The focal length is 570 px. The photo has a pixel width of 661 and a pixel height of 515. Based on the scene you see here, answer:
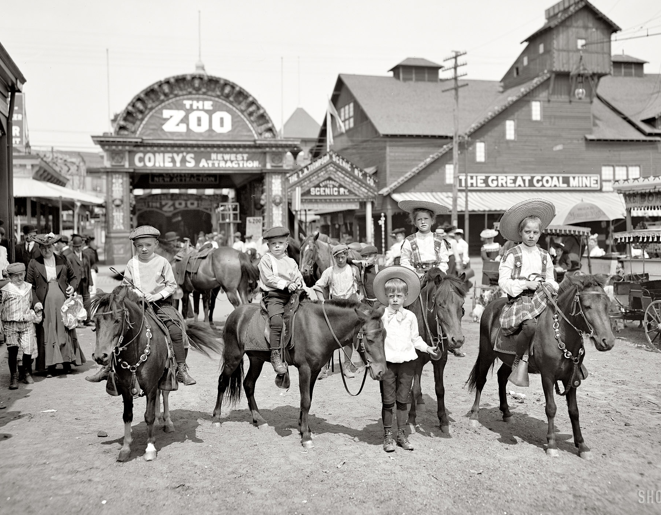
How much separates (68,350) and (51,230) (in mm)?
22658

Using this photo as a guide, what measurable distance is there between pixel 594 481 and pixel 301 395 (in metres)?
2.66

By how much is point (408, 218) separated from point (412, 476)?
11.6 feet

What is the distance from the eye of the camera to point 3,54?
8872 millimetres

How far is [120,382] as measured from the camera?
5197 millimetres

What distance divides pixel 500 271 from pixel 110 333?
3.78 m

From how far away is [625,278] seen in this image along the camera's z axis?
11.1 metres

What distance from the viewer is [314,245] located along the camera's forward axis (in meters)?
11.5

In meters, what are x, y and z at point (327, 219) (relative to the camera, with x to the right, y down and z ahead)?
(-0.24, -2.81, 42.18)

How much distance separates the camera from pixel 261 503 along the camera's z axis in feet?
14.1

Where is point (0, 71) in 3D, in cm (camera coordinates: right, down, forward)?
(-515, -291, 902)

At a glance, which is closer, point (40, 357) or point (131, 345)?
point (131, 345)

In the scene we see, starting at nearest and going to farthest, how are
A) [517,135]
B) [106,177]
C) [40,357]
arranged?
[40,357]
[106,177]
[517,135]

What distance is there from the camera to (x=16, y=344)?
25.2 ft

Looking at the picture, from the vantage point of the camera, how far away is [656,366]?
860 centimetres

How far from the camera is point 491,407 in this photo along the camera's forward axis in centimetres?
678

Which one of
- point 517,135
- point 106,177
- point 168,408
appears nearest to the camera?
point 168,408

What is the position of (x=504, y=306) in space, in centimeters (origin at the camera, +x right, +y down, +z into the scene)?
(183, 51, 598)

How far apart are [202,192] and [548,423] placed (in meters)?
39.4

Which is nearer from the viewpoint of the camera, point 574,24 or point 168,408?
point 168,408

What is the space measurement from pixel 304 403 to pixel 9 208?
7346 mm

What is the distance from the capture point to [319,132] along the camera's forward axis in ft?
153
